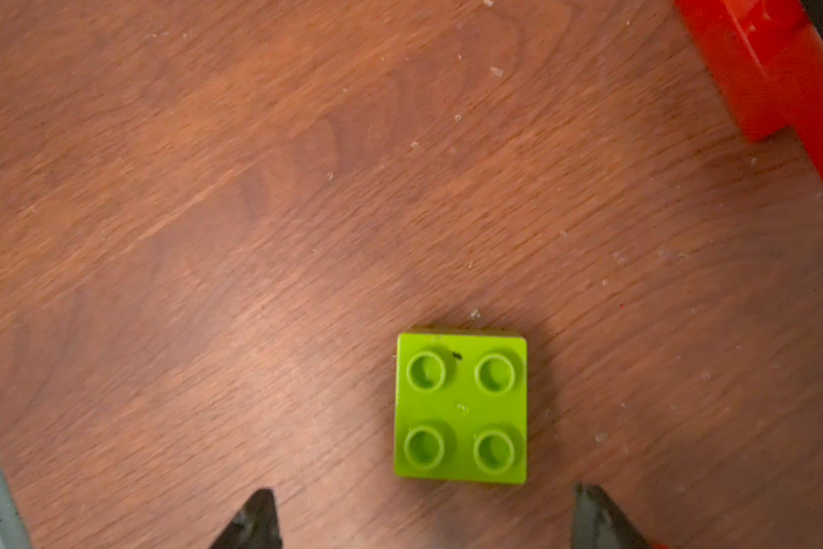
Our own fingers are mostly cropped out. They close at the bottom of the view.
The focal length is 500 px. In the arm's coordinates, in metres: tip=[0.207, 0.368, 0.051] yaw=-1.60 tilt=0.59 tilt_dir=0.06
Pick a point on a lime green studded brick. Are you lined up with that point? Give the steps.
Lime green studded brick: at (462, 409)
Going straight down, the gripper lands at: (440, 477)
Offset right in the picture ≈ 0.005 m
Offset up in the picture ≈ 0.015 m
Picture right, in the arm's axes = (cos(yaw), sin(yaw)) = (cos(-1.60), sin(-1.60)) = (-0.029, -1.000)
Picture up, in the arm's axes = (-sin(yaw), cos(yaw)) = (1.000, -0.029)
Move = offset right * picture right + offset up * picture up = 0.005 * (-0.029, -1.000) + 0.015 * (1.000, -0.029) = (0.015, -0.005) m
New position = tip + move = (0.207, 0.368) + (0.015, -0.005) = (0.222, 0.363) m
Length of the move = sqrt(0.015^2 + (-0.005)^2) = 0.016 m
Lined up (within 0.02 m)? 0.016 < 0.02, so yes
